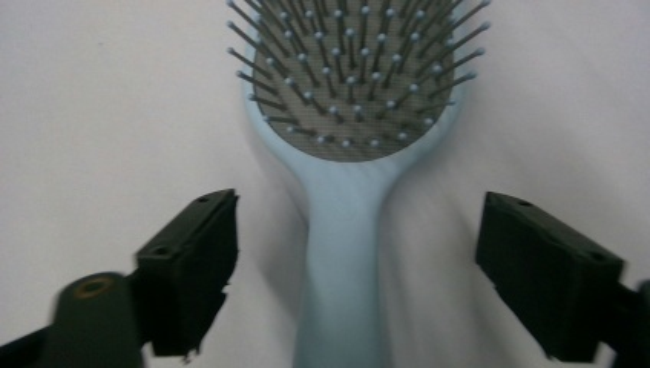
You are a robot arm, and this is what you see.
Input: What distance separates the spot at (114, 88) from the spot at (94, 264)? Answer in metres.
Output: approx. 0.069 m
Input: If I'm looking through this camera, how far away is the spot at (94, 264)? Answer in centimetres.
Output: approx. 12.0 cm
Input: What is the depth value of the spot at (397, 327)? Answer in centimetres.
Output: approx. 10.5 cm
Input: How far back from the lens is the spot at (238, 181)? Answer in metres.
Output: approx. 0.119 m
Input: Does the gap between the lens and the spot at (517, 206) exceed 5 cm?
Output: yep
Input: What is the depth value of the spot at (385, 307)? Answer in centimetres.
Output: approx. 10.7 cm
